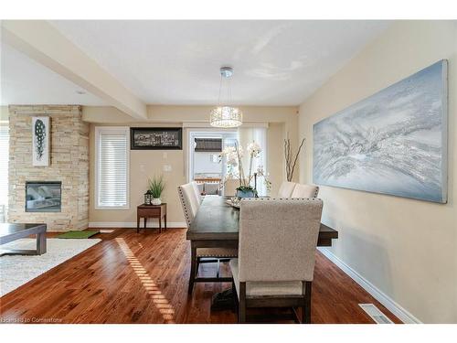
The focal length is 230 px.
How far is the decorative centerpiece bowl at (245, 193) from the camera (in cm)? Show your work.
Endpoints: (236, 193), (255, 194)
Real span ≈ 22.2 cm
Span in pixels = √((255 − 236)² + (194 − 193)²) = 19 px
Distance from the camera = focal length × real span ÷ span in pixels = 230 × 22.2 ÷ 19 = 268.7 cm
